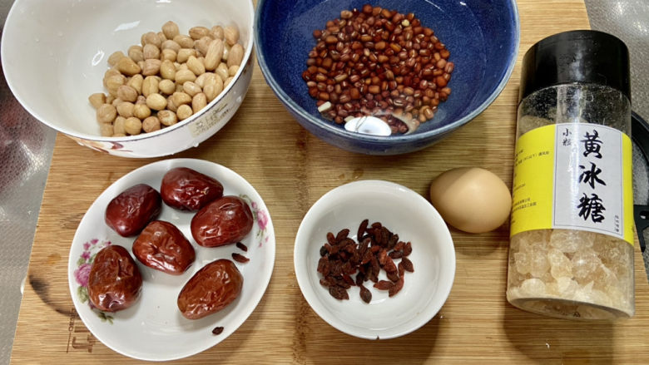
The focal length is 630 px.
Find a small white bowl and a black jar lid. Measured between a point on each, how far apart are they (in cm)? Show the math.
Small white bowl: at (402, 224), depth: about 42.5 cm
Black jar lid: at (576, 62), depth: about 39.9 cm
Difference in the image plane: about 15.0 cm
Depth difference = 42.5 - 39.9 = 2.6 cm
Total distance = sqrt(difference in the image plane^2 + depth difference^2) = sqrt(15.0^2 + 2.6^2) = 15.2 cm
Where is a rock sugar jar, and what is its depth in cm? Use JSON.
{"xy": [574, 180], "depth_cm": 38.3}
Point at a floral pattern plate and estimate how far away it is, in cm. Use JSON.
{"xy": [163, 288], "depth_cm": 41.7}
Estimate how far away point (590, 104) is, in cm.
39.5
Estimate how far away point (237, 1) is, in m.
0.447
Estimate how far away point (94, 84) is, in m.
0.465
